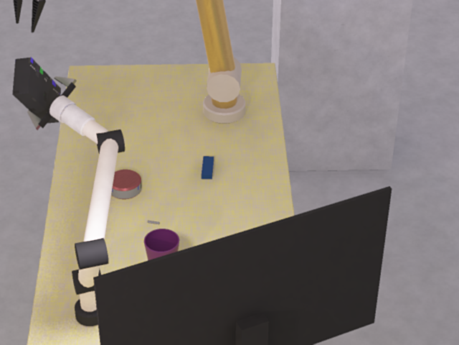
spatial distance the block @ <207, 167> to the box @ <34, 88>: 1.7 ft
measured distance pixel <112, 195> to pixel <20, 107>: 6.4 ft
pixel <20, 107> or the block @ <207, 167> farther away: pixel <20, 107>
